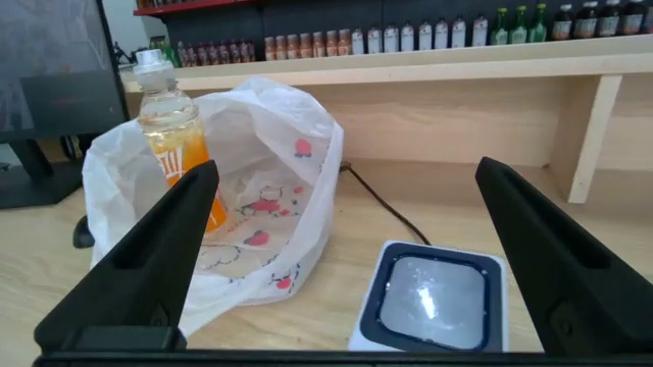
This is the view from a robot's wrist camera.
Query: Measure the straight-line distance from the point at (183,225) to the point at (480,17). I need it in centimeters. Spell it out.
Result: One hundred ninety-eight centimetres
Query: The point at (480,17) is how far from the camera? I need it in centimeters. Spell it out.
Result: One hundred sixty-seven centimetres
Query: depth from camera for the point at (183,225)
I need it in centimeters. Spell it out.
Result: Nine centimetres
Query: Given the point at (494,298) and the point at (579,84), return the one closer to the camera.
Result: The point at (494,298)
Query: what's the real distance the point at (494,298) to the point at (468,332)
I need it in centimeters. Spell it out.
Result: Three centimetres
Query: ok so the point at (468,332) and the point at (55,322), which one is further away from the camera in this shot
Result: The point at (468,332)
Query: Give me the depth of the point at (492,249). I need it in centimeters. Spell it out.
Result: Thirty-seven centimetres
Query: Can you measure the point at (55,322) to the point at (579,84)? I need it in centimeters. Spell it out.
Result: Fifty-two centimetres
